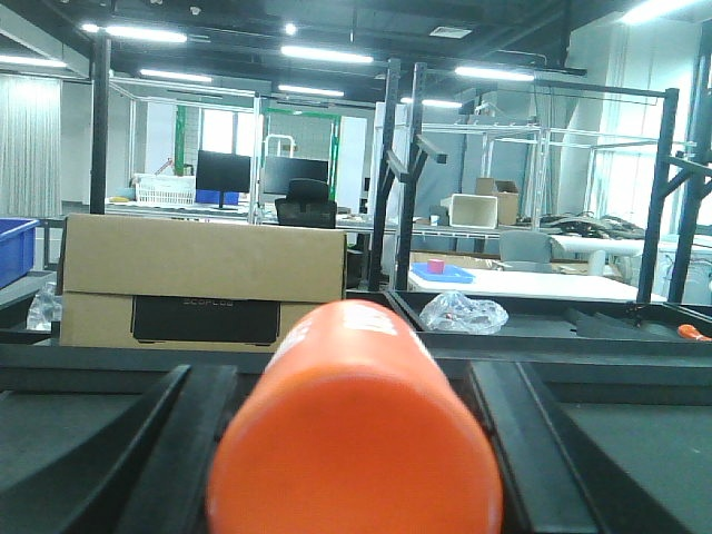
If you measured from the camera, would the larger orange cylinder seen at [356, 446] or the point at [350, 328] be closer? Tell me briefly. The larger orange cylinder seen at [356, 446].
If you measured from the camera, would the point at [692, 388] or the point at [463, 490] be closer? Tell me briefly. The point at [463, 490].
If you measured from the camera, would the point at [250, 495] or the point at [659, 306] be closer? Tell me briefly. The point at [250, 495].
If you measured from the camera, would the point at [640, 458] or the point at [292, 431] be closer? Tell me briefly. The point at [292, 431].
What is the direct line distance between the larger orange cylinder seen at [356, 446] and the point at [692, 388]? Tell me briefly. About 1200 millimeters apart.
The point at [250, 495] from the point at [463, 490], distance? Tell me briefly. approx 31 millimeters
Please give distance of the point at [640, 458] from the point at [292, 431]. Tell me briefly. Best guess: 913 millimeters.
